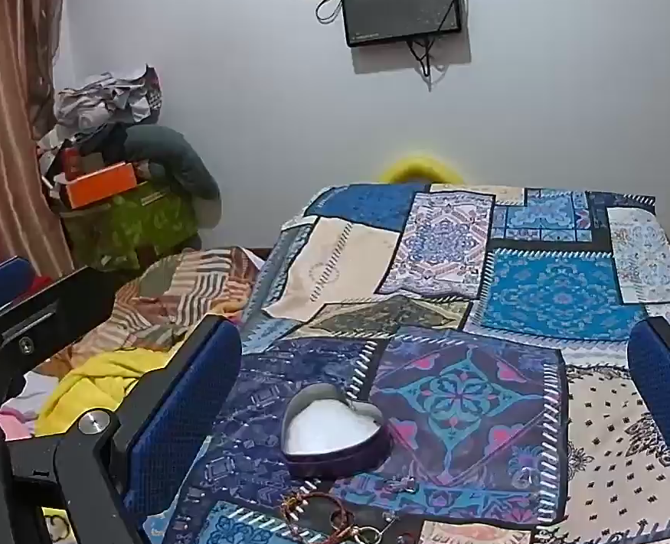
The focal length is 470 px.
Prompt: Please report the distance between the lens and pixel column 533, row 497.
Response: Approx. 14 in

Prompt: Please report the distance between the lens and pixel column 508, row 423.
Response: Approx. 16 in

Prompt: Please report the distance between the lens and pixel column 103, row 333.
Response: Approx. 41 in

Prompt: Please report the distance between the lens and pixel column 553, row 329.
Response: Approx. 24 in

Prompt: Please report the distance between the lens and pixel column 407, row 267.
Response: Approx. 33 in

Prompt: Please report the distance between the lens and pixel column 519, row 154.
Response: Approx. 59 in

